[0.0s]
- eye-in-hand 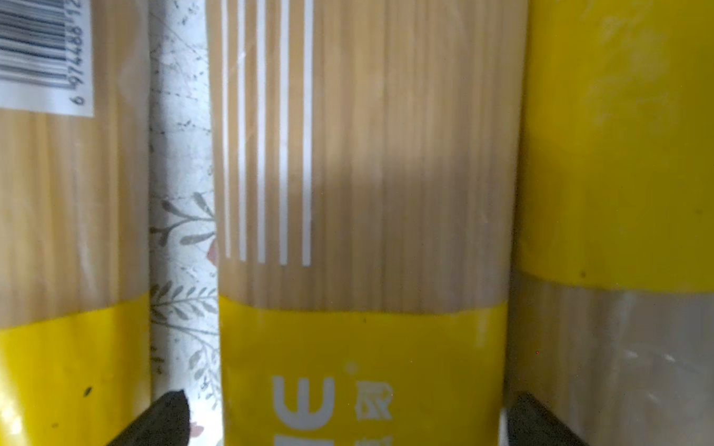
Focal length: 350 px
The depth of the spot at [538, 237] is 94 mm.
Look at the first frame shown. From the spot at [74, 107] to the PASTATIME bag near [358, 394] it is 95 mm.
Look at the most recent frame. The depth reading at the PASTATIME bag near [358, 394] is 86 mm.
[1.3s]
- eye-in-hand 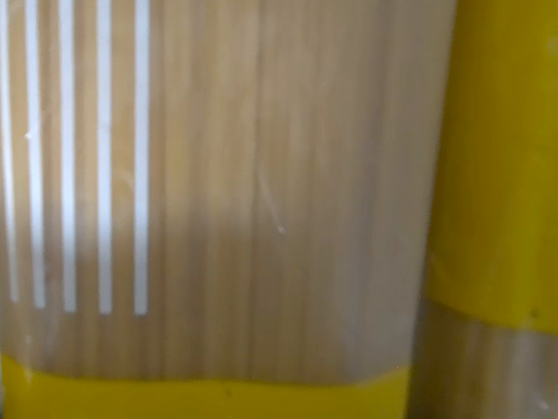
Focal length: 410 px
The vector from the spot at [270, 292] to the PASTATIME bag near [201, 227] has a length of 15 mm.
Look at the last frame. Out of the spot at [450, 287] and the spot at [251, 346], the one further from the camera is the spot at [450, 287].
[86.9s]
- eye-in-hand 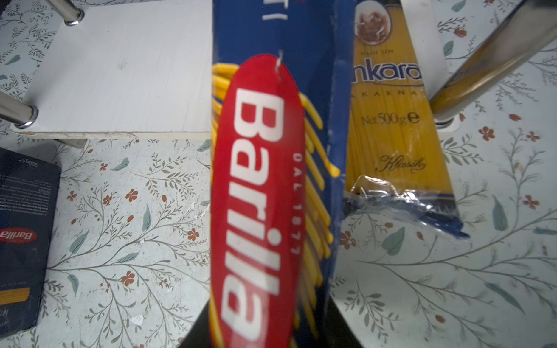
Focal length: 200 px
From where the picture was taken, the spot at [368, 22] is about 194 mm away.
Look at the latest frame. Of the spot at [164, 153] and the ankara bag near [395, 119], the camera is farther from the spot at [164, 153].
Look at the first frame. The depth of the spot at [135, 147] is 98 mm.
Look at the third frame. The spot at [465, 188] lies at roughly 231 mm from the camera.
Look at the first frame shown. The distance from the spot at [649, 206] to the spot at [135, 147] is 131 mm.
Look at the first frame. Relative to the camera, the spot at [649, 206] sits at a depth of 82 mm.
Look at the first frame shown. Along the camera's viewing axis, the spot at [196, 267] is 114 mm out.
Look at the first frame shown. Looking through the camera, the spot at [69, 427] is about 89 mm away.
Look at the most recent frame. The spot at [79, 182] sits 276 mm from the camera.
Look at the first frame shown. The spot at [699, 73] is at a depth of 78 mm.
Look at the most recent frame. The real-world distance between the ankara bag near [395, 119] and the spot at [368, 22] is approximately 101 mm.
